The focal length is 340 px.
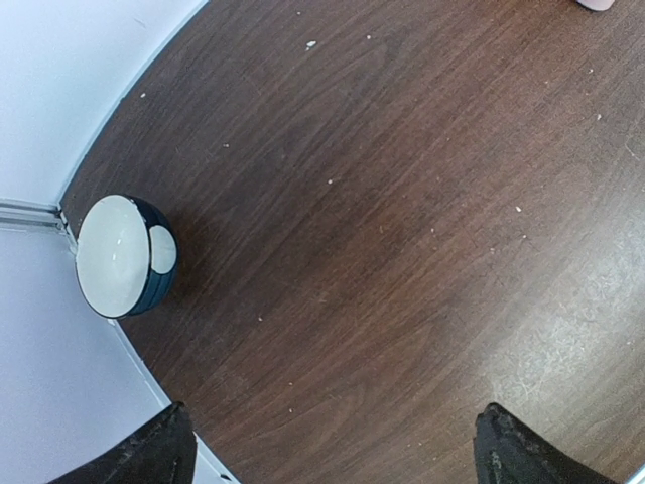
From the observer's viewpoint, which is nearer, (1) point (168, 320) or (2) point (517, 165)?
(2) point (517, 165)

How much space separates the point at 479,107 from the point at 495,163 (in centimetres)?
5.0

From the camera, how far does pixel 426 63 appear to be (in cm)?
25.5

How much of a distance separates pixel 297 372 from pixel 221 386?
8.3 cm

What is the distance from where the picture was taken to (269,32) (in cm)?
29.6

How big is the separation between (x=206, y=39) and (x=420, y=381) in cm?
41.0

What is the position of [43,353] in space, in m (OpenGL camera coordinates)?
(-0.318, -0.111, -0.271)

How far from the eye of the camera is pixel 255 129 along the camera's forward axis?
0.963 ft

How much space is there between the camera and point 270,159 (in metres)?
0.29

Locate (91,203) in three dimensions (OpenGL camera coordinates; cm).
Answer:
(-30.3, 6.2, -35.3)

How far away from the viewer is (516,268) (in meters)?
0.23

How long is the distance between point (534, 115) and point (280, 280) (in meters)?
0.26

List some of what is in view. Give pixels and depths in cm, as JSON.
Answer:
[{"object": "crumb-speckled dark wooden table", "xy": [403, 253], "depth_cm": 25.7}]

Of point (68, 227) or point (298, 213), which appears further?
point (68, 227)

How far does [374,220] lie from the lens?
0.865ft

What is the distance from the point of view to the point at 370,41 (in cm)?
26.9

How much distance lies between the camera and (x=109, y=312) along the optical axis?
0.844ft

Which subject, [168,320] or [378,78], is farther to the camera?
[168,320]
